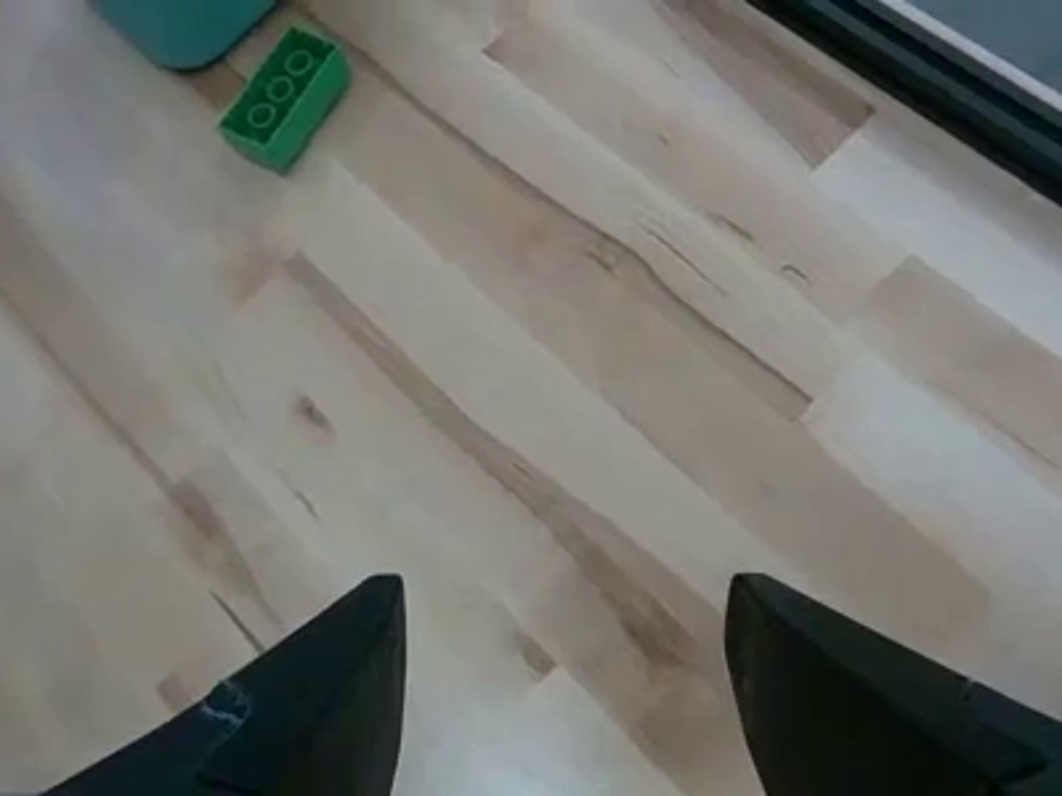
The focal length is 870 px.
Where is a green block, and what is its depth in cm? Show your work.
Location: (293, 91)
Edges: (255, 75), (321, 121)
Apparent size = sqrt((321 - 255)**2 + (121 - 75)**2) = 80 px
Actual size ~ 4.0 cm
Depth = focal length * actual size / apparent size = 870 * 4.0 / 80 = 43.5 cm
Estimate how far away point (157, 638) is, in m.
0.37
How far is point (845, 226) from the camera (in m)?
0.36
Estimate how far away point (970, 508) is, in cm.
32.1
